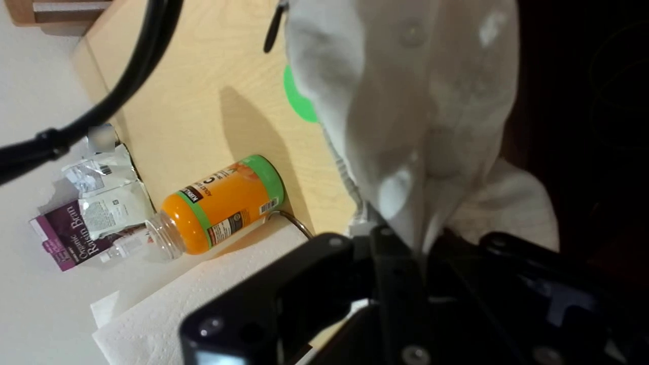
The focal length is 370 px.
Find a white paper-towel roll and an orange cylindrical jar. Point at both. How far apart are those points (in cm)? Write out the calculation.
White paper-towel roll: at (136, 340), depth ≈ 41.7 cm
Orange cylindrical jar: at (230, 198), depth ≈ 49.5 cm
Offset in the image plane ≈ 17.8 cm
Depth offset = 49.5 − 41.7 = 7.8 cm
Straight-line distance = √(offset in the image plane² + depth offset²) = √(17.8² + 7.8²) = 19.4 cm
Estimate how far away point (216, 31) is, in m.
0.49
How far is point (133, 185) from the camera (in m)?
1.18
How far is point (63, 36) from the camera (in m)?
1.14
